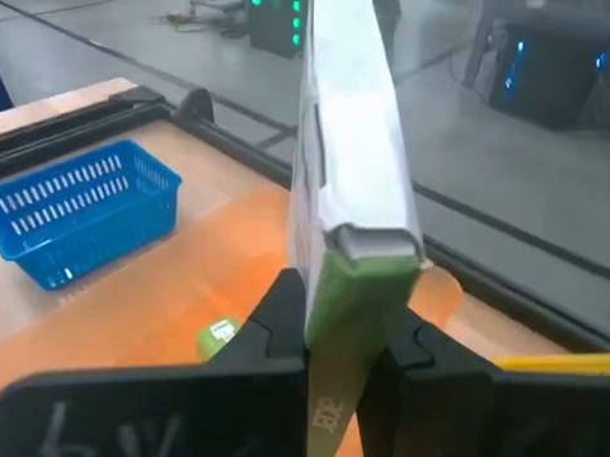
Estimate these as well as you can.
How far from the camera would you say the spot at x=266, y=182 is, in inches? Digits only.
18.7
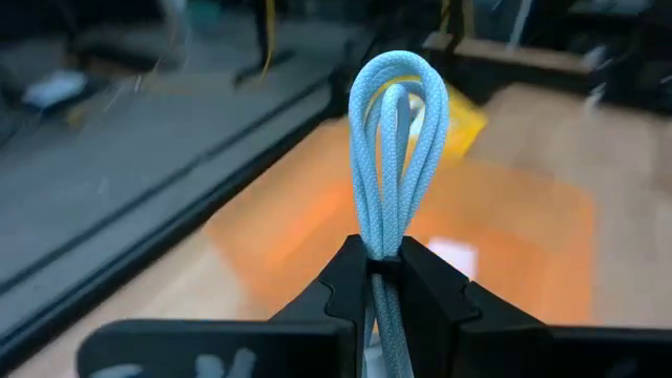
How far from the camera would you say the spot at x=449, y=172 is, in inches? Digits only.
14.9
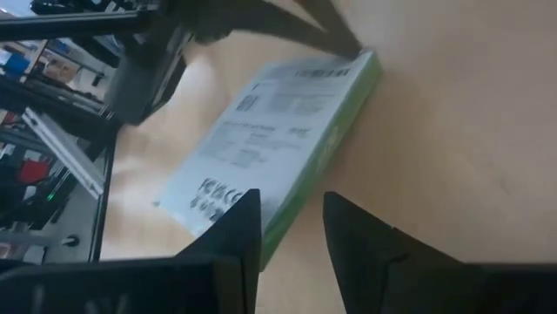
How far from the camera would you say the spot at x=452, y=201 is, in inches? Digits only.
4.0
